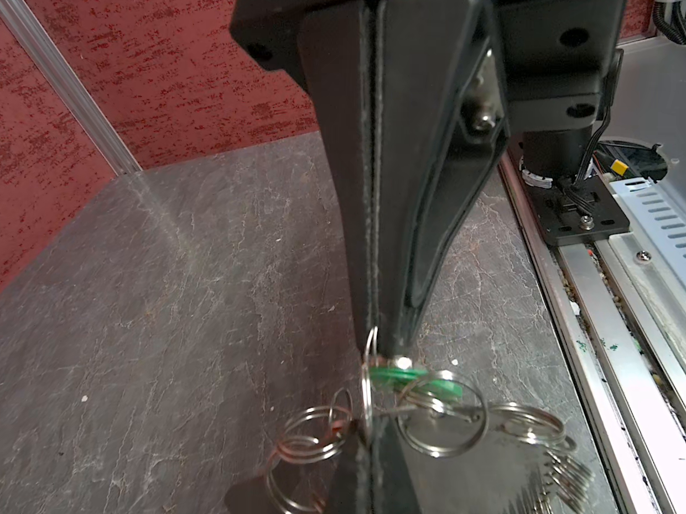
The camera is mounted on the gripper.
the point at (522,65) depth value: 10.3 centimeters
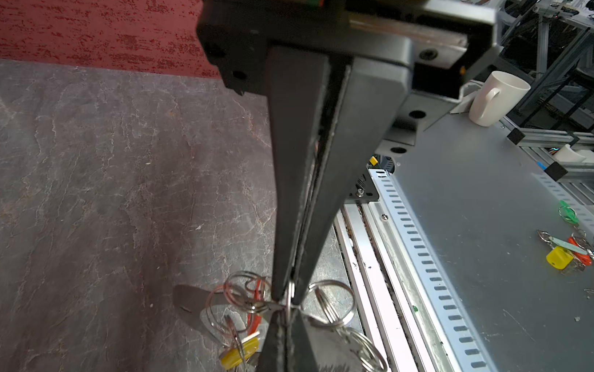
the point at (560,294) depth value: 35.5 centimeters
